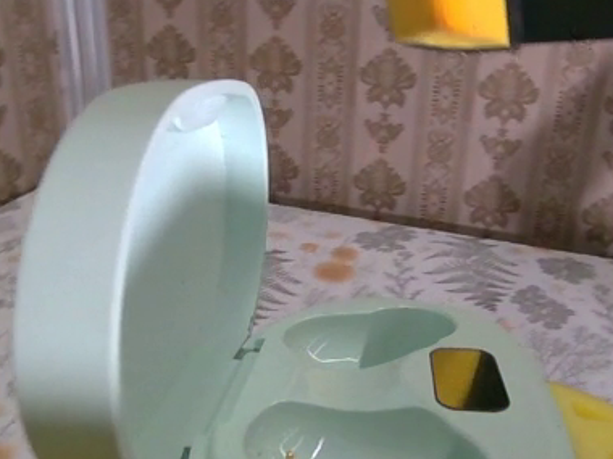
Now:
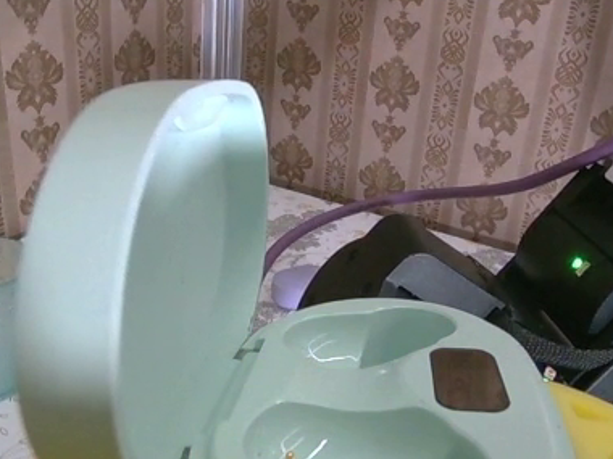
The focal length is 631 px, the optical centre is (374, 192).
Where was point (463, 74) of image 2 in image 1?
[346, 49]
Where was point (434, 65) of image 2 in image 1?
[315, 41]
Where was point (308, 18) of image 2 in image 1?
[176, 2]
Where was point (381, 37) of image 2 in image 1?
[256, 17]
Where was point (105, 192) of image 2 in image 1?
on the gripper
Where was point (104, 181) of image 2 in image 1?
on the gripper
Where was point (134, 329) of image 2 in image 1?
on the gripper
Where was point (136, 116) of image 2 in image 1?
on the gripper
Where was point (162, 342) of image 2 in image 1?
on the gripper
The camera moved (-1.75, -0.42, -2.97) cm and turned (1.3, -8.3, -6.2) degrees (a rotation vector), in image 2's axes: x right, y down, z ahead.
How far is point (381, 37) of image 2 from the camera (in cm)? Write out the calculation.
Same point in image 1: (256, 17)
Lens distortion: small
With the camera's turn undone = (256, 17) rotated by (-1.3, 8.3, 6.2) degrees = (367, 28)
Disparity in x = 367 − 381 = -14 px
Pixels from centre = 367 − 374 = -7 px
Depth = (focal length × move right − pixels from centre × move ahead) ÷ disparity = (631 × (-1.75) − (-7) × (-2.97)) ÷ (-14) = (-1104.25 − 20.79) ÷ (-14) = -1125.04 ÷ (-14) = 80.4 cm
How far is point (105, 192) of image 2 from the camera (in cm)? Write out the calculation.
Same point in image 1: it moves with the camera, so can't triangulate
Estimated depth ≈ 4.7 cm
